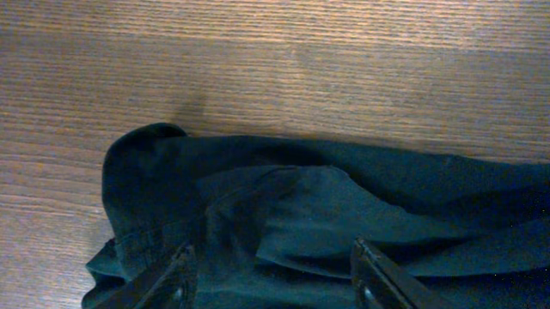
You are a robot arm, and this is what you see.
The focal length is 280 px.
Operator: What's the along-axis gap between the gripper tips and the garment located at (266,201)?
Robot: 1.6 in
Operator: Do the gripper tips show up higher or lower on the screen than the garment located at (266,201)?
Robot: lower
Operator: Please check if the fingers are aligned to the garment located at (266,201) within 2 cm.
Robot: yes
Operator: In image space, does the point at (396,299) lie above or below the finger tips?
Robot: below
